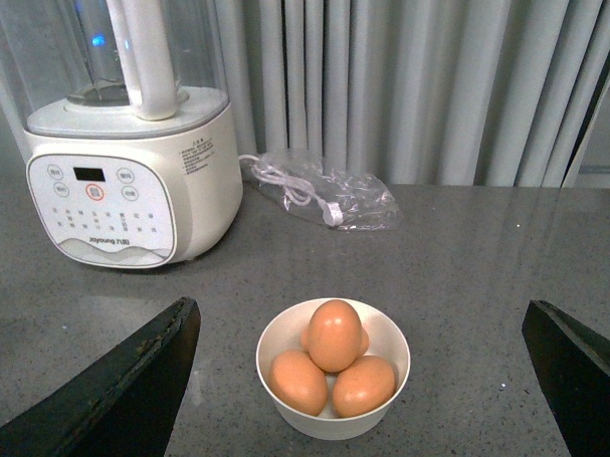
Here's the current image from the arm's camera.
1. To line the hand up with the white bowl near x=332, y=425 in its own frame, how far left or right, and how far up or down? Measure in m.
Left by 0.002 m, then down by 0.183 m.
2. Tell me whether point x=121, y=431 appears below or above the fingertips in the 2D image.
Below.
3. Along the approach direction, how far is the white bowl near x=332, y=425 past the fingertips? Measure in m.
0.087 m.
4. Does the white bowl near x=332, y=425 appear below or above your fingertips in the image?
Below.
